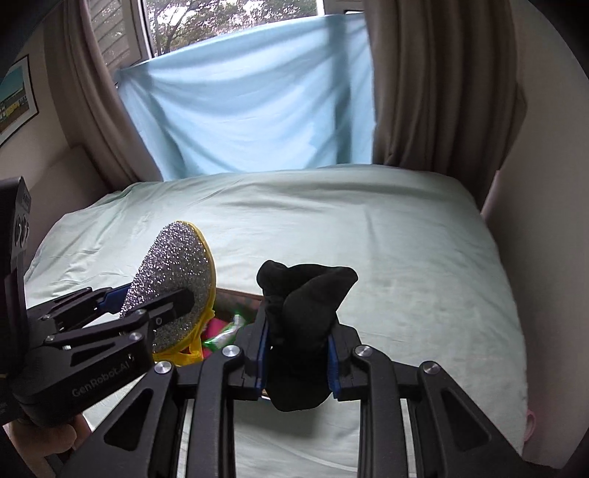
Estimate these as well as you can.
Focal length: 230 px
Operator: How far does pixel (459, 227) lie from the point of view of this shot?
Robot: About 52.9 cm
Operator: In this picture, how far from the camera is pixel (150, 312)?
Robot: About 12.4 cm
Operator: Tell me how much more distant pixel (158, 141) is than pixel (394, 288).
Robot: About 53.8 cm
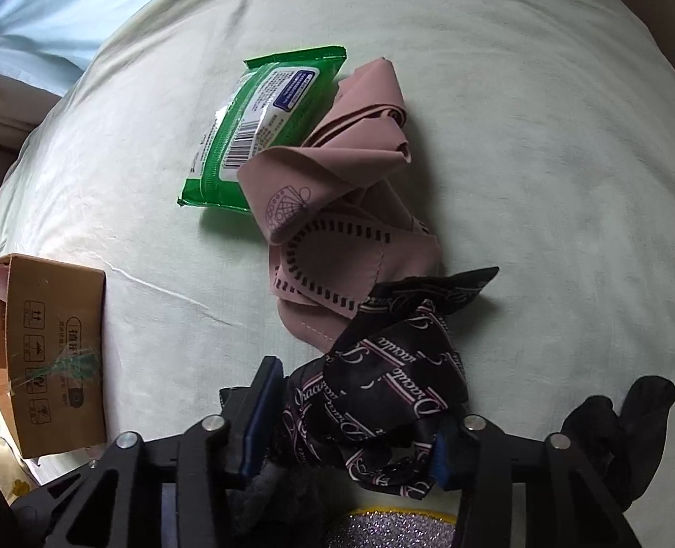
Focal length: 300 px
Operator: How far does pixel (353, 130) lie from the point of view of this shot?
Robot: About 9.7 cm
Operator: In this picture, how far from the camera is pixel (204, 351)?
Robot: About 15.9 cm
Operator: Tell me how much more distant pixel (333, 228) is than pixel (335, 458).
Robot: About 2.3 cm
